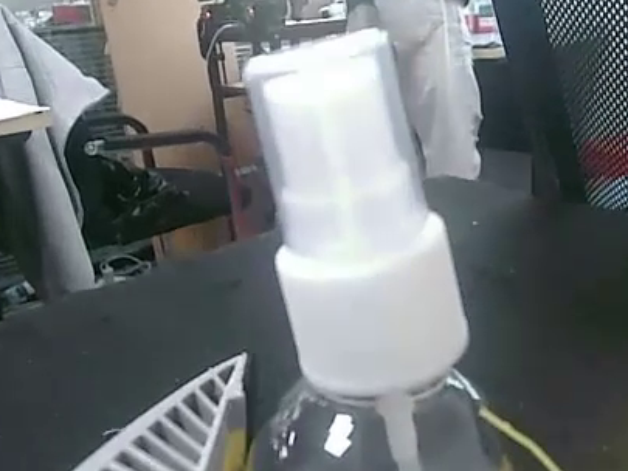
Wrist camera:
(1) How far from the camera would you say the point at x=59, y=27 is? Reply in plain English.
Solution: Relative to the camera, the point at x=59, y=27 sits at a depth of 289.7 cm.
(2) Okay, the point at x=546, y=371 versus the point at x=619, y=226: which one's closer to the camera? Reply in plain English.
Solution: Of the point at x=546, y=371 and the point at x=619, y=226, the shallower in depth is the point at x=546, y=371.
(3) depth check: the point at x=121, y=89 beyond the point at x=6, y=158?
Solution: Yep.
